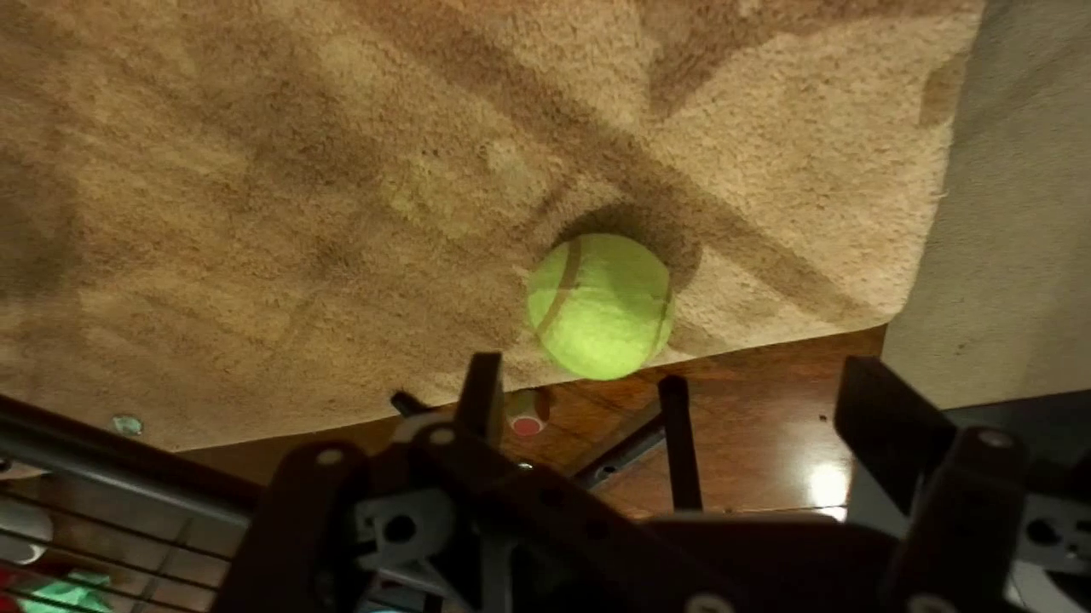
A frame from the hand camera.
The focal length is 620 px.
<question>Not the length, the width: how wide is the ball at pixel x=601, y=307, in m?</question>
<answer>0.060m</answer>
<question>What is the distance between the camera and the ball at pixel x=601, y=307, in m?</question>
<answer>0.242m</answer>
